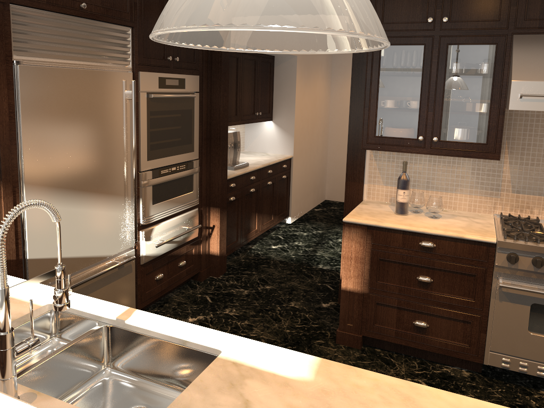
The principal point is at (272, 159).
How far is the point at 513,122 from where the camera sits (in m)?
3.23

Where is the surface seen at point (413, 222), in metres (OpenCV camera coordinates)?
(0.93, 0.41, 3.08)

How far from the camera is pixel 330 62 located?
283 inches

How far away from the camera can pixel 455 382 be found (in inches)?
114

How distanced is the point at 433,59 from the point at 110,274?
2.59 m

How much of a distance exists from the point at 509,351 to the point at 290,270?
215cm

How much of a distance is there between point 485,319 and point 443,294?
0.28 meters

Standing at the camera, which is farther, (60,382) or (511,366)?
(511,366)

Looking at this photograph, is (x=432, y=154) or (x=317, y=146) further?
(x=317, y=146)

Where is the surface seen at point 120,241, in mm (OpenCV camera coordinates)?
(-1041, 561, 3218)

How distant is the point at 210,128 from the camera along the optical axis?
4174mm

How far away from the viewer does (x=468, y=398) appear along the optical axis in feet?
4.32

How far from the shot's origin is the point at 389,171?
3608 mm

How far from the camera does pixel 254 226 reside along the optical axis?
522 centimetres

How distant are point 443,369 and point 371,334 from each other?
1.61 ft

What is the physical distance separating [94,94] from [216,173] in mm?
1560

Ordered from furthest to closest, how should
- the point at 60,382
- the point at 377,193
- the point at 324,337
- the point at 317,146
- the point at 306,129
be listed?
the point at 317,146, the point at 306,129, the point at 377,193, the point at 324,337, the point at 60,382

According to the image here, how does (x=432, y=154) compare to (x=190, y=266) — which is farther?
(x=190, y=266)

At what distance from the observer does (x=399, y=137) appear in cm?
326

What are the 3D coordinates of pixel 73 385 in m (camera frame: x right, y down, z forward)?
(-0.68, 0.77, 1.60)

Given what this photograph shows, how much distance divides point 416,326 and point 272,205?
9.14ft

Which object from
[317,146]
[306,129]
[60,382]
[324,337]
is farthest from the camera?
[317,146]

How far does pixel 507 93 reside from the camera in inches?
115
